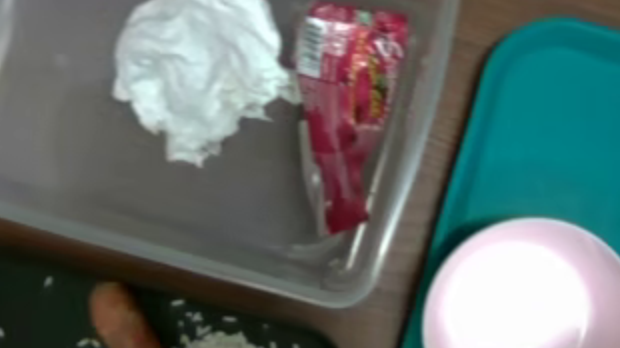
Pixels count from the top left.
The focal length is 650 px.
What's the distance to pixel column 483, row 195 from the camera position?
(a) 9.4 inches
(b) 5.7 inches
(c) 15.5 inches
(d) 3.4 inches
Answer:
c
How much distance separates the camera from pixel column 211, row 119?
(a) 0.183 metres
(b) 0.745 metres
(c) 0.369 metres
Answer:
c
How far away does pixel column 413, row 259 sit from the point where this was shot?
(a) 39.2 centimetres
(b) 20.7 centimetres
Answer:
a
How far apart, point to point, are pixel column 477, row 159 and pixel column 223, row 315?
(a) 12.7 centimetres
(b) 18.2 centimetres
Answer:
b
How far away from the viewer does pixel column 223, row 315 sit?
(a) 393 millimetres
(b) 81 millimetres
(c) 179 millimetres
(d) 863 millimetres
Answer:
a
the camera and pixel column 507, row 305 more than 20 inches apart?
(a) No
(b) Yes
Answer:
a
